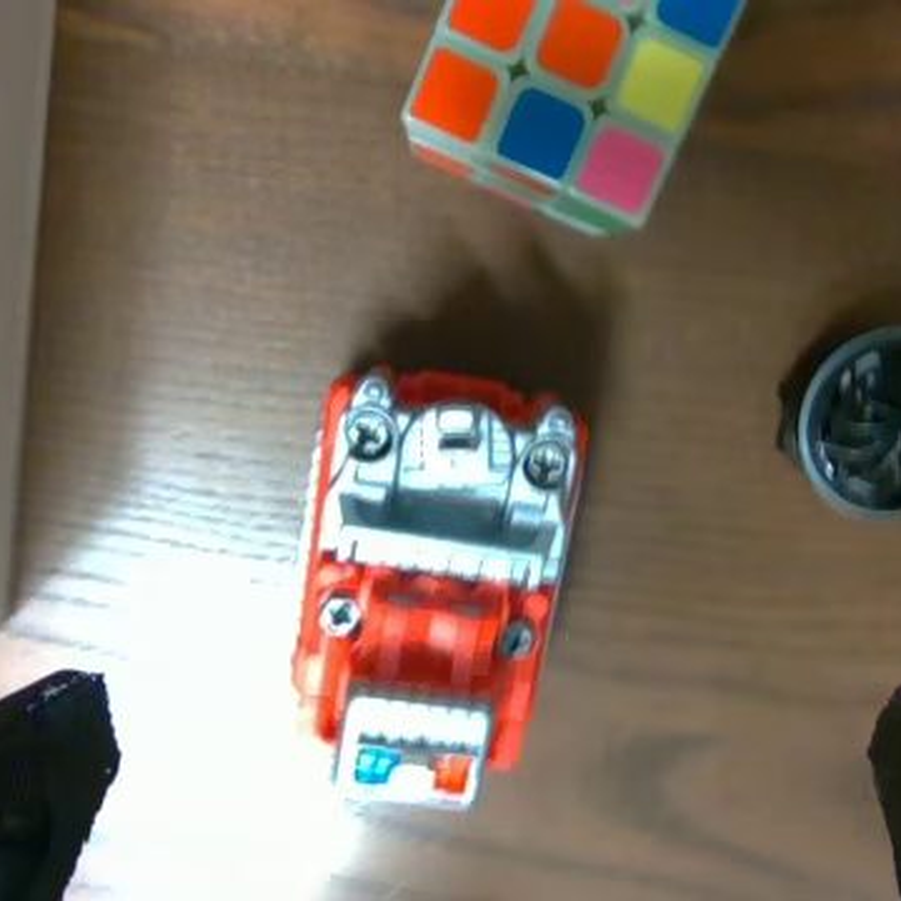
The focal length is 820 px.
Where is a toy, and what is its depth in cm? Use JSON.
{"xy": [449, 461], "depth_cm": 17.5}
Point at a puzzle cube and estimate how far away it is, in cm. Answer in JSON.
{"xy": [559, 83], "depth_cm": 16.4}
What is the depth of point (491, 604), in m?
0.18
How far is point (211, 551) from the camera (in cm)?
23.9
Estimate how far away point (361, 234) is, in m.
0.22
